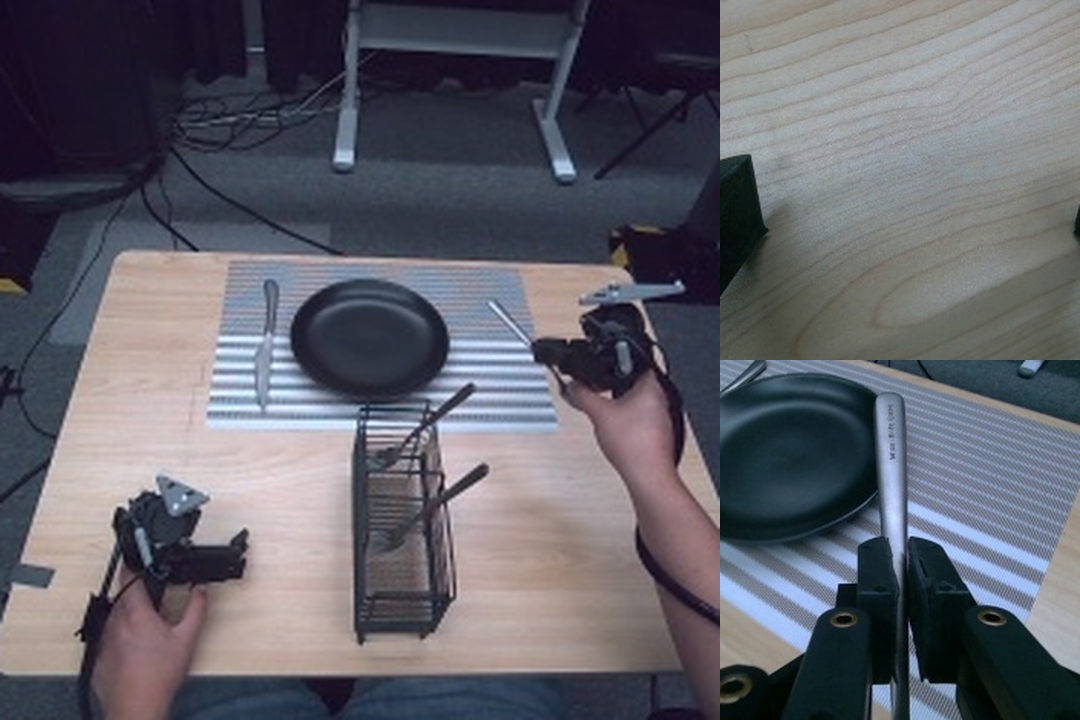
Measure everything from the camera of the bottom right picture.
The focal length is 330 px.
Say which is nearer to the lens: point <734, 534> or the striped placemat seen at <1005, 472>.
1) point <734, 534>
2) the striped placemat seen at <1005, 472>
1) point <734, 534>

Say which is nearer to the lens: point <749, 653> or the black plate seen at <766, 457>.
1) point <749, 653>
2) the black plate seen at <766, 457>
1) point <749, 653>

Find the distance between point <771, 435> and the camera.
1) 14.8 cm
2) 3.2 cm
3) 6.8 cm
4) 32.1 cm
4) 32.1 cm

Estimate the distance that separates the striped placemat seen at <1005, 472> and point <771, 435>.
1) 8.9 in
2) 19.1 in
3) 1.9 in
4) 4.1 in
1) 8.9 in

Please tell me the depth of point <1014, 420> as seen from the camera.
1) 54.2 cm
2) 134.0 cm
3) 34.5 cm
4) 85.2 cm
3) 34.5 cm

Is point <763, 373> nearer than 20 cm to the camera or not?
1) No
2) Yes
1) No

